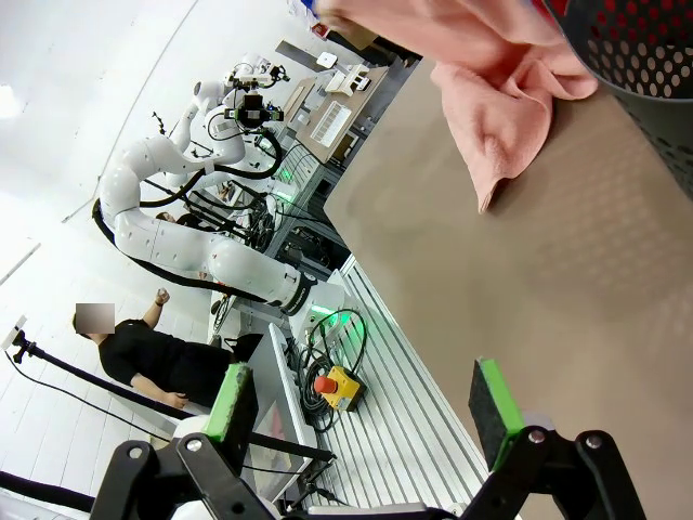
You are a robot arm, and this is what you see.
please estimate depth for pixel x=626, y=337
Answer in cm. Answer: 31.3 centimeters
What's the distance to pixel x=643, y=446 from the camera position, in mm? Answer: 249 millimeters
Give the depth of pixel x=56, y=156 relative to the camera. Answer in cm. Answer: 281.9 centimeters
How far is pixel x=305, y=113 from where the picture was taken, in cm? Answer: 241.6 centimeters
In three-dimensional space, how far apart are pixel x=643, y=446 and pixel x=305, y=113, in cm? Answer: 252.0 centimeters
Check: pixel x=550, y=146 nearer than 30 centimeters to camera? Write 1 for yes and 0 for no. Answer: 0
